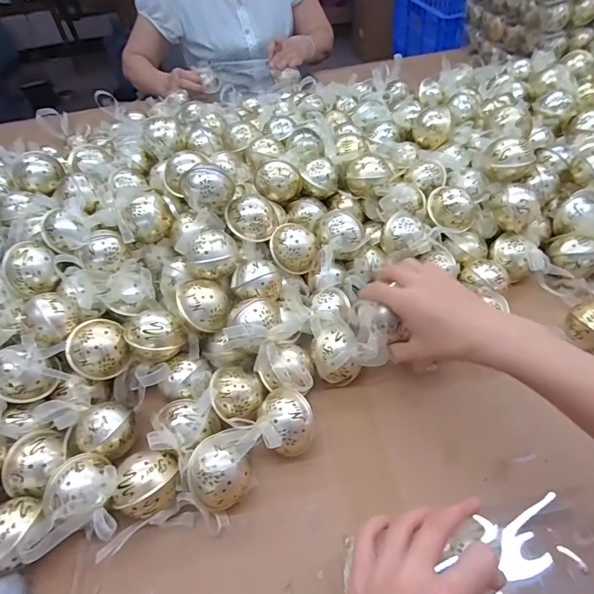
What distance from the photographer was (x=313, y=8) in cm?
118.9

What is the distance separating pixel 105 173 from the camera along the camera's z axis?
54.8 centimetres

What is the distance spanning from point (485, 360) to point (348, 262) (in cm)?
22.9

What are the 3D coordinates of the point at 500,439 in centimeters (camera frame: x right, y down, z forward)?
(19.1, 13.4, 40.4)

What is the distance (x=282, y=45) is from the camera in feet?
3.330

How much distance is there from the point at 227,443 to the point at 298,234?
237 millimetres

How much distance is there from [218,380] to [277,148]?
13.13 inches

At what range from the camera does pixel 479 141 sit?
0.612 meters

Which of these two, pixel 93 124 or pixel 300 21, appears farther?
pixel 300 21

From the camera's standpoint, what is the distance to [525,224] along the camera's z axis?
501mm

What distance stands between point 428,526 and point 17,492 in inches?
13.55

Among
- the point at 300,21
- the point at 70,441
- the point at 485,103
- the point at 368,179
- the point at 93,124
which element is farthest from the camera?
the point at 300,21

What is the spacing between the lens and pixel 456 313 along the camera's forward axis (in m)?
0.356

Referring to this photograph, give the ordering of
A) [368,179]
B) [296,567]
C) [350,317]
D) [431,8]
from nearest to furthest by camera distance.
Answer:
[296,567] → [350,317] → [368,179] → [431,8]

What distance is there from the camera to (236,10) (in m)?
1.137

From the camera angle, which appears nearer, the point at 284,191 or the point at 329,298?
the point at 329,298

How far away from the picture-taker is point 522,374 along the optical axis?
326mm

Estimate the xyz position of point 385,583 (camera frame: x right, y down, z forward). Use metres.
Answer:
(0.053, 0.172, 0.258)

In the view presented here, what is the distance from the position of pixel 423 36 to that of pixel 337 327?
138.7 centimetres

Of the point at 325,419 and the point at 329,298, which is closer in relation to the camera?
the point at 325,419

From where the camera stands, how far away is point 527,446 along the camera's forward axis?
396 millimetres

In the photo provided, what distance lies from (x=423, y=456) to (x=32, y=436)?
360mm

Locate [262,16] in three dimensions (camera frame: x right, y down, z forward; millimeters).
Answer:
(-93, -760, 1163)
